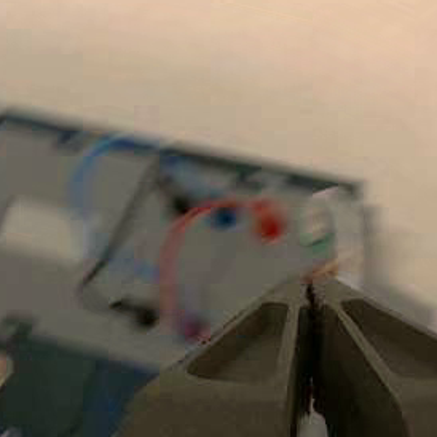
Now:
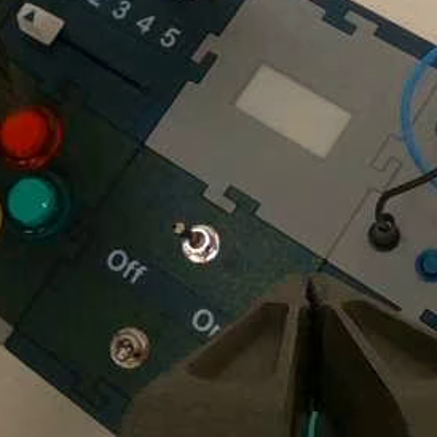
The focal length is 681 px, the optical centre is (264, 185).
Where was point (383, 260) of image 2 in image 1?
[149, 339]
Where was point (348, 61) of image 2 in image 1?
[84, 175]
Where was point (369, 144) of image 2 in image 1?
[116, 241]
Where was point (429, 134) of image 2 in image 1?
[165, 217]
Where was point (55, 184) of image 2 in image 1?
out of view
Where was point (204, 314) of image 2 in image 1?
out of view
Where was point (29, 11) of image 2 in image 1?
out of view
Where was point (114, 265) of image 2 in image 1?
out of view
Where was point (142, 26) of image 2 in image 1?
out of view
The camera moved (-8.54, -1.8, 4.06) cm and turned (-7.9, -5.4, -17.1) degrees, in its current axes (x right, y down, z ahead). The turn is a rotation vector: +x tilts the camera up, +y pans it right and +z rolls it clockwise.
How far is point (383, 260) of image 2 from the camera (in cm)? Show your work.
Same point in image 1: (149, 339)
Lens distortion: small
Corrected for the turn = (149, 339) rotated by (7.9, 5.4, 17.1) degrees = (190, 213)
Disparity in x = 190 - 383 = -193 px
Pixels from centre = 190 - 264 = -74 px
Depth = (focal length * move right - pixels from centre * move ahead) / disparity = (681 * (-8.54) - (-74) * 4.06) / (-193) = (-5815.74 - (-300.44)) / (-193) = -5515.3 / (-193) = 28.6 cm
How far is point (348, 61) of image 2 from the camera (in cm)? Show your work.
Same point in image 1: (84, 175)
Lens distortion: small
Corrected for the turn = (84, 175) rotated by (7.9, 5.4, 17.1) degrees = (173, 40)
Disparity in x = 173 - 348 = -175 px
Pixels from centre = 173 - 264 = -91 px
Depth = (focal length * move right - pixels from centre * move ahead) / disparity = (681 * (-8.54) - (-91) * 4.06) / (-175) = (-5815.74 - (-369.46)) / (-175) = -5446.28 / (-175) = 31.1 cm
